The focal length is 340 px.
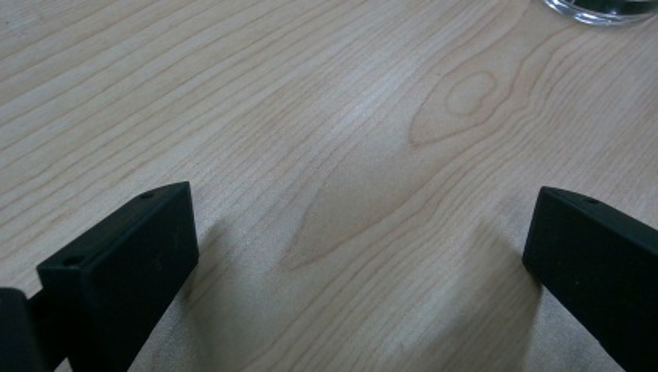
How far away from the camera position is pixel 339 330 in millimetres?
90

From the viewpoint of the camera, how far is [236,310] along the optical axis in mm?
92

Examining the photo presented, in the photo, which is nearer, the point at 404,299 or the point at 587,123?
the point at 404,299

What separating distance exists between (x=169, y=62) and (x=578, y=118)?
0.15 m

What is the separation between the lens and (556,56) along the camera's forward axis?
129mm

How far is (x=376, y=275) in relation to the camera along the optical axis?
95mm

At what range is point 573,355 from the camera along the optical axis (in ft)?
0.29

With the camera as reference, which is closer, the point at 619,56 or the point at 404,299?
the point at 404,299

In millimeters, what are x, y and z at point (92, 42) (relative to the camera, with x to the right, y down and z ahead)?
(-93, -57, 131)

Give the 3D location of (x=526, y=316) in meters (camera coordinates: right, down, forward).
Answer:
(0.054, 0.036, 0.091)

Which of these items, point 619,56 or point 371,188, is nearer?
point 371,188

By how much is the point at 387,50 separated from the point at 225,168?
76 mm

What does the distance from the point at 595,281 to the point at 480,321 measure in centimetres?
3.2

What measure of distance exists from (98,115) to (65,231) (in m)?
0.04

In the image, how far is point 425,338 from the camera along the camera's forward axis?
89mm

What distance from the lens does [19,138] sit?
0.11 metres

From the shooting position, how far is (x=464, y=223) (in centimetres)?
10.2
